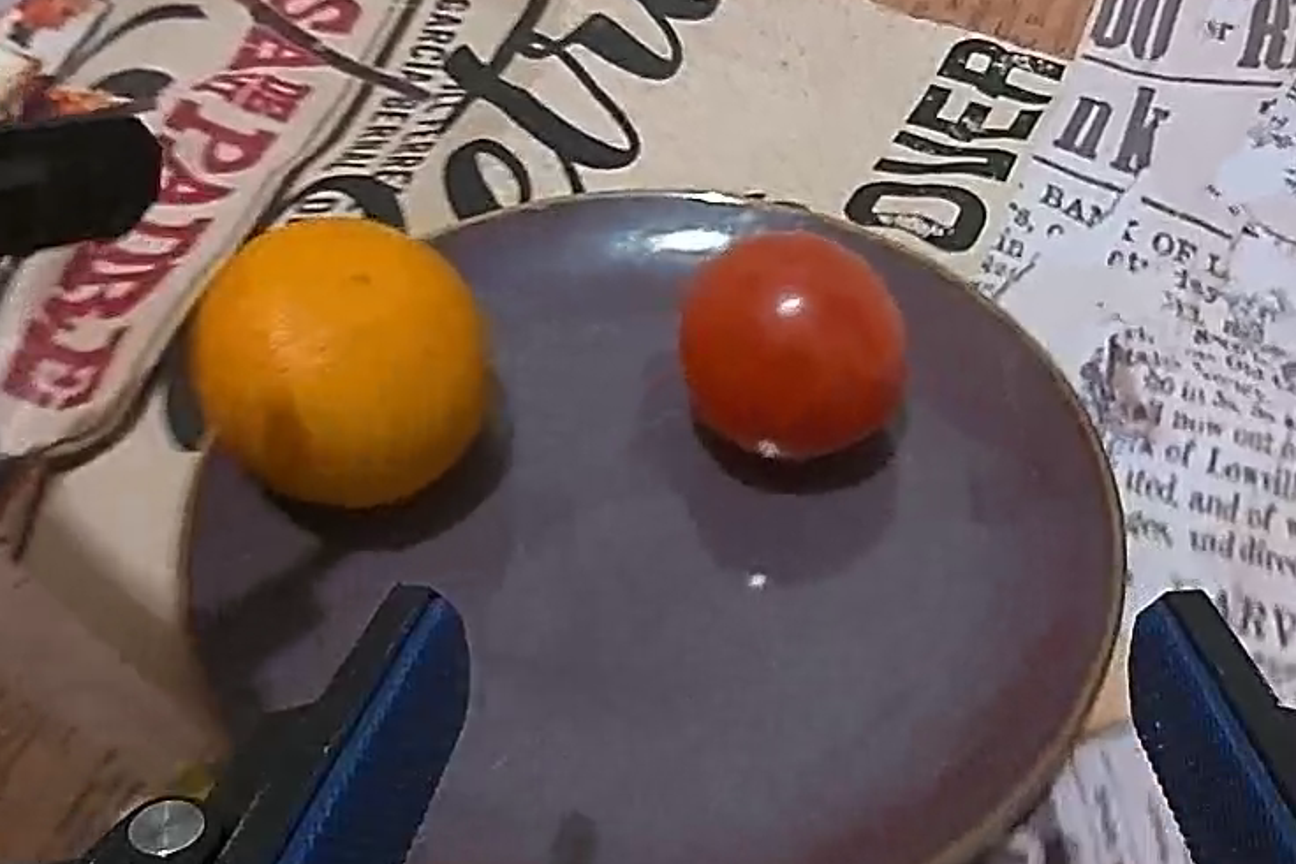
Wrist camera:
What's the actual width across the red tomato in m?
0.047
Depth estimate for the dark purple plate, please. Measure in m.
0.200
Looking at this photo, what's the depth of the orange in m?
0.197
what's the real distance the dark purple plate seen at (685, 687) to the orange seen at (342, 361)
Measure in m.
0.091
